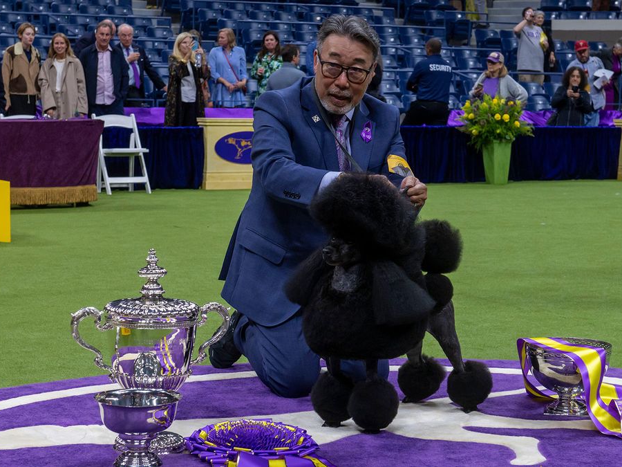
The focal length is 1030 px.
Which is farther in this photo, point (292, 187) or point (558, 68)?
point (558, 68)

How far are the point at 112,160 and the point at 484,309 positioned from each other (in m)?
7.43

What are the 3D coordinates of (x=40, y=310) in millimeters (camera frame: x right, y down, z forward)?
(-1248, 357, 4801)

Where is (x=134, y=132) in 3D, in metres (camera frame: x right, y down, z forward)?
(-1.87, -1.07, 11.01)

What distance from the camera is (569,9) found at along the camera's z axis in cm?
2183

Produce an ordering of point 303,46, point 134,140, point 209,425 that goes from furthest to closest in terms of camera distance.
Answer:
1. point 303,46
2. point 134,140
3. point 209,425

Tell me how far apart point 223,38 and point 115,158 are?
6.94 feet

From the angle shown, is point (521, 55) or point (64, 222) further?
point (521, 55)

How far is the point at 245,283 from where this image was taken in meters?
3.40

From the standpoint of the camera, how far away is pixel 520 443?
278 cm

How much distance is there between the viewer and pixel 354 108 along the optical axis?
3.31m

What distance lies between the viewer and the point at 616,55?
1507 cm

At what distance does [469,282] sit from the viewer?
5608 millimetres

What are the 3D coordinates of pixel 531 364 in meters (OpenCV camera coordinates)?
(0.68, 0.40, 3.16)

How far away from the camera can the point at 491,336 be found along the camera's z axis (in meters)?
4.24

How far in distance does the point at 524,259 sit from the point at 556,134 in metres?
7.36

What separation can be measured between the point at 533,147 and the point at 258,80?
12.5 feet

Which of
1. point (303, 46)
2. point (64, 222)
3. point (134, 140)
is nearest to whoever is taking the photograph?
point (64, 222)

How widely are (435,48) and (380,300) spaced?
34.6 feet

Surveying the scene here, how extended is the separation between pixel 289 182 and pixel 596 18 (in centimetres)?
1940

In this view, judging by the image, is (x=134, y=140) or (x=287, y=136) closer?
(x=287, y=136)

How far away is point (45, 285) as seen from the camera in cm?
550

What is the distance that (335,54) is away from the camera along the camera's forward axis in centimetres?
304
